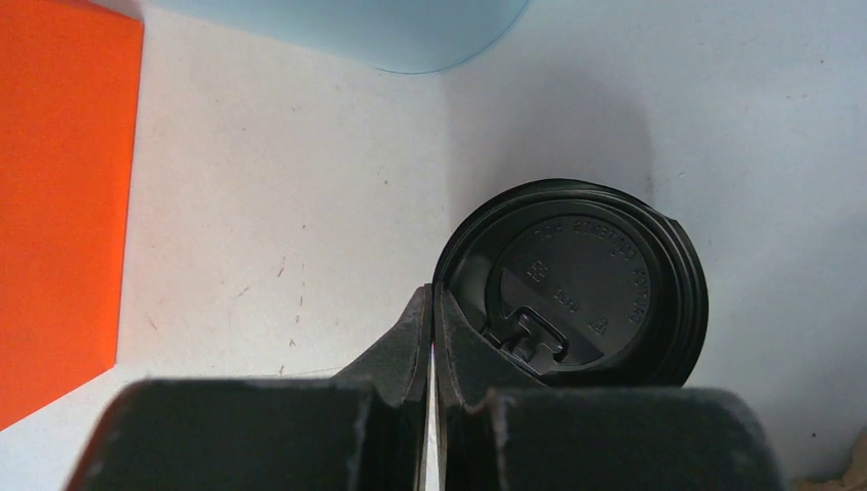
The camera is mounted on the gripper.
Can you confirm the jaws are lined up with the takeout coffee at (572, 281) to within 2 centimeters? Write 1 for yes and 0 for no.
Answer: 0
